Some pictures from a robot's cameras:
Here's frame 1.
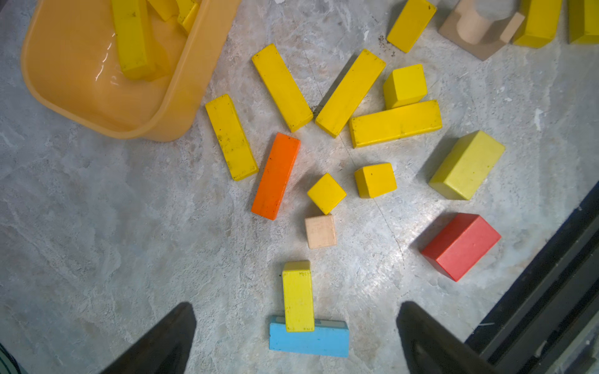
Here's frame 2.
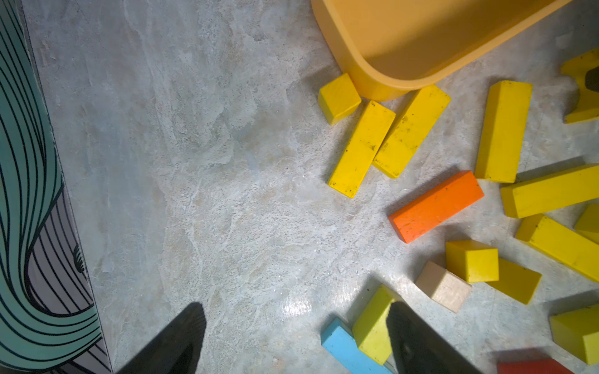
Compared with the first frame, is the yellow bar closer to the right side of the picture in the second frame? yes
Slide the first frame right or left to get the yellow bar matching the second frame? right
